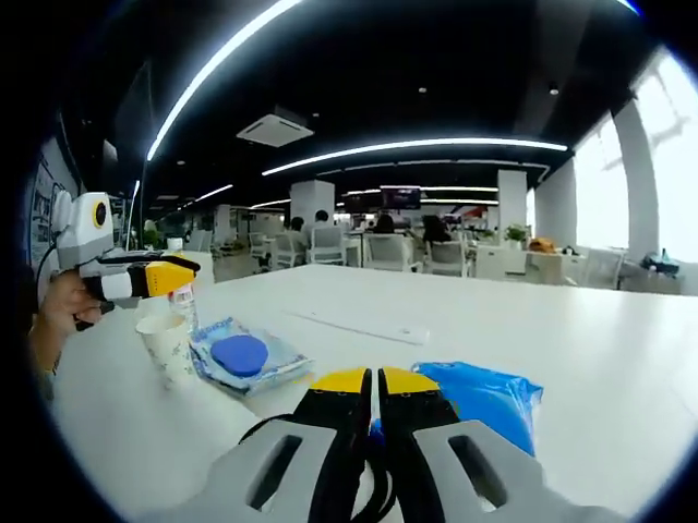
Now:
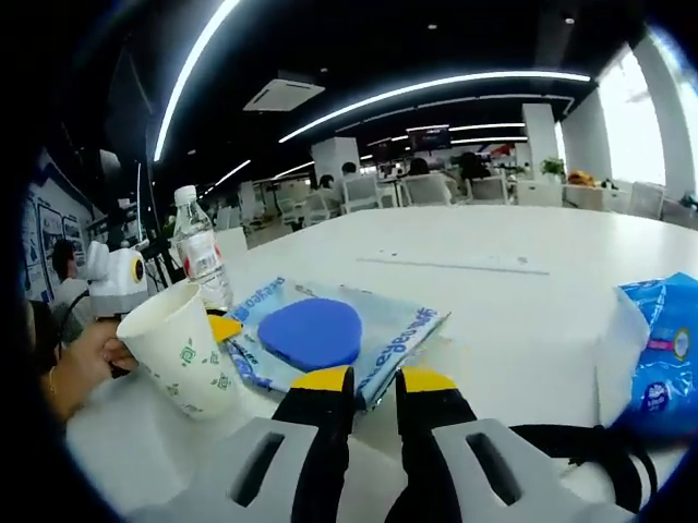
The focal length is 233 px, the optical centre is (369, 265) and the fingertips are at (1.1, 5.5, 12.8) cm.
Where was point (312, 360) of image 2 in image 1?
[236, 369]
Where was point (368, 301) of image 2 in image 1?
[275, 343]
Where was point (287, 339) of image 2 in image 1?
[226, 355]
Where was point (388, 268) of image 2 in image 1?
[301, 322]
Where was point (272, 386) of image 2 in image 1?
[212, 377]
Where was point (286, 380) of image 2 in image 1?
[220, 376]
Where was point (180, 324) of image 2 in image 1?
[175, 336]
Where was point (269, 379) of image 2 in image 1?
[212, 374]
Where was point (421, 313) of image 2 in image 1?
[299, 357]
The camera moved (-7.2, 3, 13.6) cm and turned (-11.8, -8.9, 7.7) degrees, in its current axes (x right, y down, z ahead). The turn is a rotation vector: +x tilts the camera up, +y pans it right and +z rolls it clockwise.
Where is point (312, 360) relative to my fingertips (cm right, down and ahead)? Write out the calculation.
Same point in image 1: (236, 369)
Lens distortion: too large to triangulate
Depth by eye ≈ 15.1 cm
Right of the camera ≈ -4.0 cm
Down from the camera ≈ 6.7 cm
Offset = (right, down, depth) − fingertips = (-4.0, 6.7, 15.1) − (1.1, 5.5, 12.8) = (-5.1, 1.2, 2.3) cm
Is that point where the fingertips would close? no
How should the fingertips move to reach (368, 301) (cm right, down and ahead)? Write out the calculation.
Same point in image 1: (275, 343)
Lens distortion: too large to triangulate
Depth by eye ≈ 20.8 cm
Right of the camera = (x − centre x) × depth ÷ focal length = (368 − 369) × 20.8 ÷ 233 = -0.1 cm
Down from the camera = (y − centre y) × depth ÷ focal length = (301 − 265) × 20.8 ÷ 233 = 3.2 cm
Offset = (right, down, depth) − fingertips = (-0.1, 3.2, 20.8) − (1.1, 5.5, 12.8) = (-1.2, -2.3, 8.0) cm
Is that point where the fingertips would close? no
